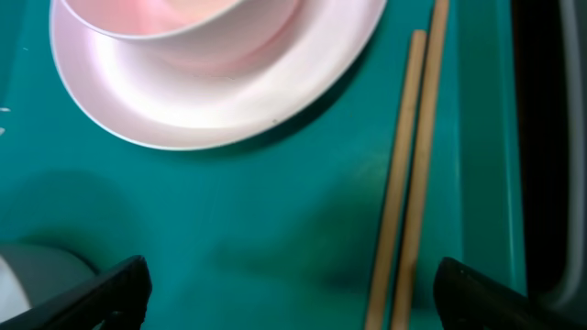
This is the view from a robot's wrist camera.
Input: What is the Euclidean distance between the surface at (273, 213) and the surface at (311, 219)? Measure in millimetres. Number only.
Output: 18
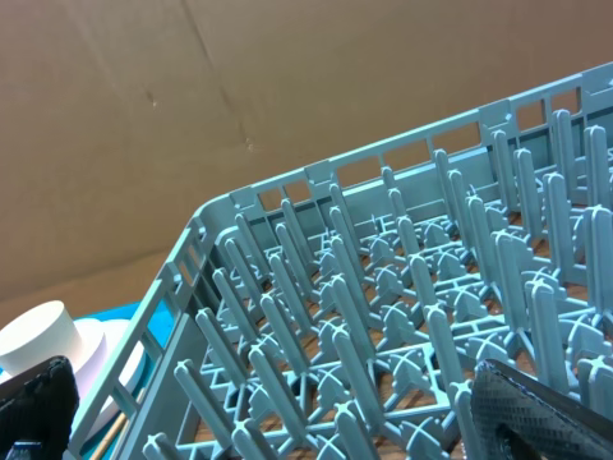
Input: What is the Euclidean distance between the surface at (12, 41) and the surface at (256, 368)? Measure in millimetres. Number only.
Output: 589
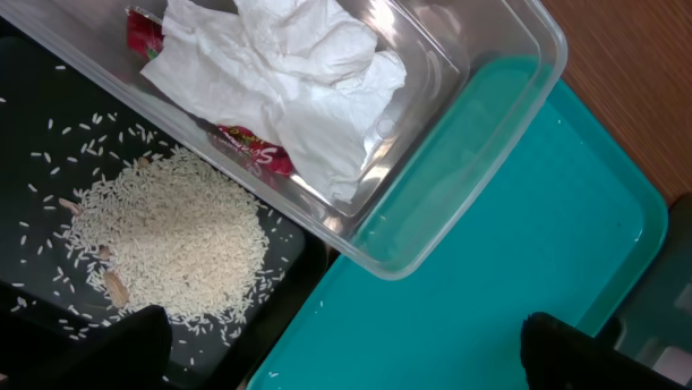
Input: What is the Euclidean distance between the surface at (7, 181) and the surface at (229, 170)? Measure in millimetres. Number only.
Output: 166
